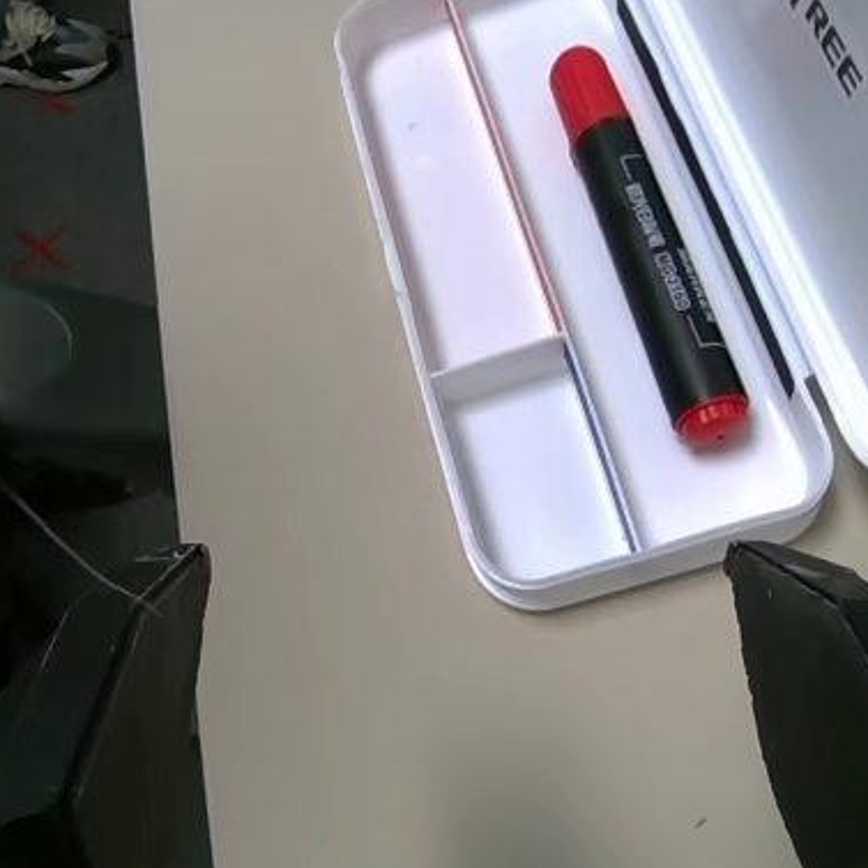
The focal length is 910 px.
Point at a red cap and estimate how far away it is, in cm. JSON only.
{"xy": [583, 88], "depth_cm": 24.7}
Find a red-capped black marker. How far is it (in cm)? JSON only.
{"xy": [680, 334], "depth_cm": 21.6}
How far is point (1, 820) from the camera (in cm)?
7.2
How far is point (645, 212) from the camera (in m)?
0.229
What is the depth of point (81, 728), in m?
0.081
